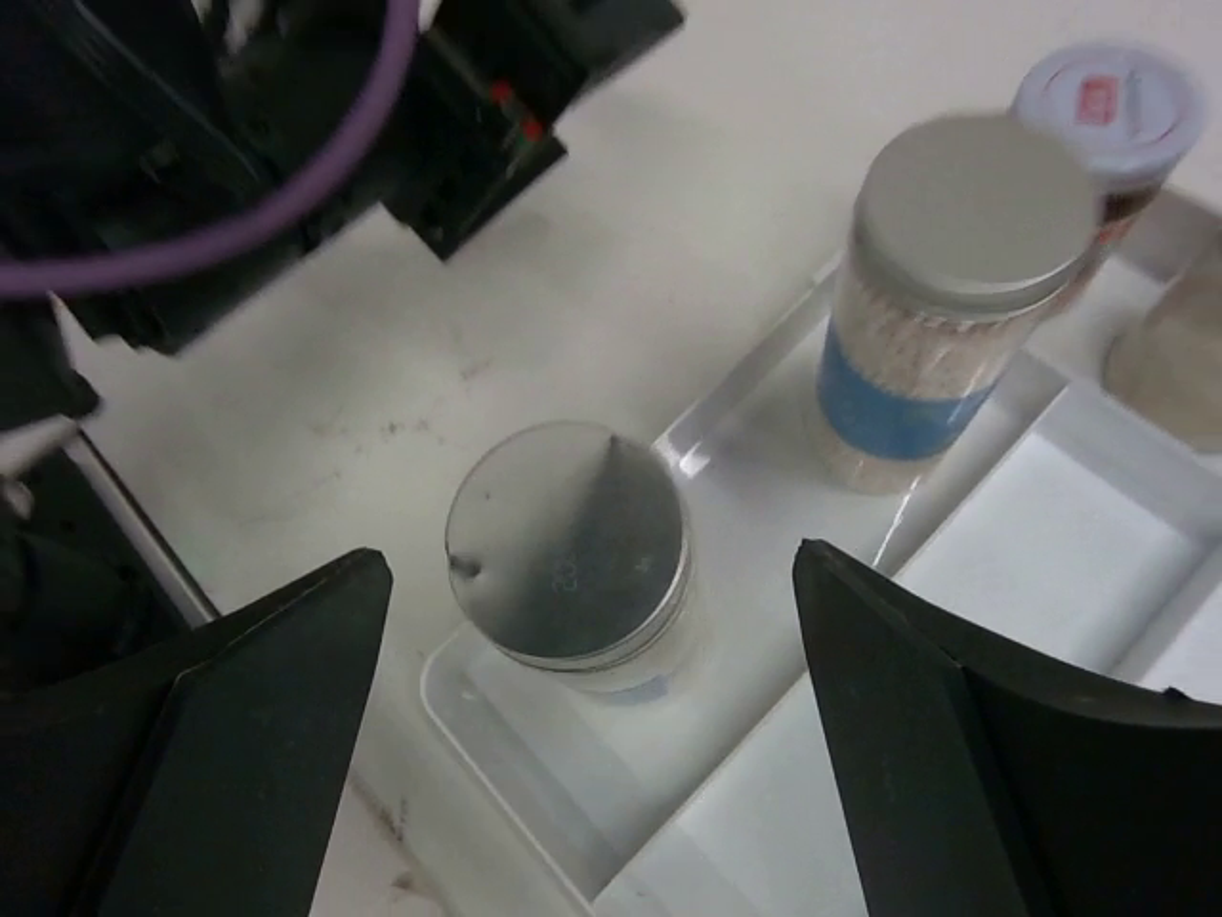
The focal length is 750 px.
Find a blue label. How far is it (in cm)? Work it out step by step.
Position in the image: (884, 425)
Endpoints: (819, 378), (961, 432)
Apparent span = √((961 - 819)² + (432 - 378)²) = 152 px
Actual span ≈ 5.1 cm
Depth = focal length × actual span / apparent span = 750 × 5.1 / 152 = 25.2 cm
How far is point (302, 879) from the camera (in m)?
0.108
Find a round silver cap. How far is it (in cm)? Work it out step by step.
Position in the image: (566, 530)
Endpoints: (568, 423), (568, 669)
Apparent span = 669 - 423 = 246 px
Actual span ≈ 5.8 cm
Depth = focal length × actual span / apparent span = 750 × 5.8 / 246 = 17.7 cm
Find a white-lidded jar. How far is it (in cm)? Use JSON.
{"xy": [978, 209], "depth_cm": 19.0}
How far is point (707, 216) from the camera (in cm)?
39.0
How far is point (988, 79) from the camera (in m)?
0.399
